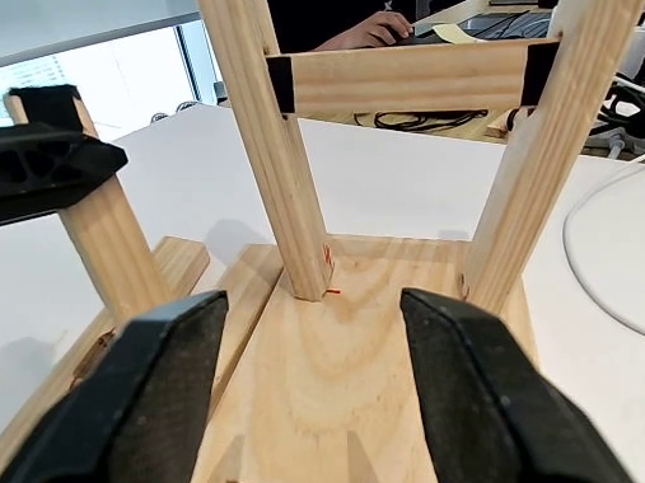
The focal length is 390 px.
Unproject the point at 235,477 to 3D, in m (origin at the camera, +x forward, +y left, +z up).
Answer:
(0.142, 0.034, -0.092)

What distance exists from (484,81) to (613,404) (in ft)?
0.521

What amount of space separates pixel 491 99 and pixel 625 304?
0.523ft

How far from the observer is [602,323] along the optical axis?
219 mm

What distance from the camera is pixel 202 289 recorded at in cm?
27.6

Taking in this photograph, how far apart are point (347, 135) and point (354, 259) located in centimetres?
27.4

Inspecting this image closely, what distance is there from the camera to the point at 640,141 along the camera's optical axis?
0.385m

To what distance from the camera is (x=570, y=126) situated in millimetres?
150

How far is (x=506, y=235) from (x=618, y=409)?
9.8 cm

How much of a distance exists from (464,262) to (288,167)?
0.119 meters

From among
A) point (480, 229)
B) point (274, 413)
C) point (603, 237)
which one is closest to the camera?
point (274, 413)

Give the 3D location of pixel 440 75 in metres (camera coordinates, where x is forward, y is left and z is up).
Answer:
(0.163, -0.047, 0.066)

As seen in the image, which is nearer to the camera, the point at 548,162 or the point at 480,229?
the point at 548,162

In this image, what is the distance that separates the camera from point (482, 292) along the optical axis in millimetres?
190

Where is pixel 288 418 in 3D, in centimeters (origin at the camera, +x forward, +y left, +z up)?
(16.1, 1.5, -7.7)

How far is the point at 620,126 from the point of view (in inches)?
15.22

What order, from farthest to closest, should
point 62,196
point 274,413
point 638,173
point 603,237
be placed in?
point 638,173 > point 603,237 > point 274,413 > point 62,196

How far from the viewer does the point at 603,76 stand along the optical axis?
14.2 cm

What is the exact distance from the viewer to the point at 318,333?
20.0cm

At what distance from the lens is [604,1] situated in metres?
0.133

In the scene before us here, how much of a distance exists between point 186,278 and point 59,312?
0.099m

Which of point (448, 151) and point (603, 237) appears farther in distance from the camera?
point (448, 151)

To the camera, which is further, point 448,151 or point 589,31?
point 448,151
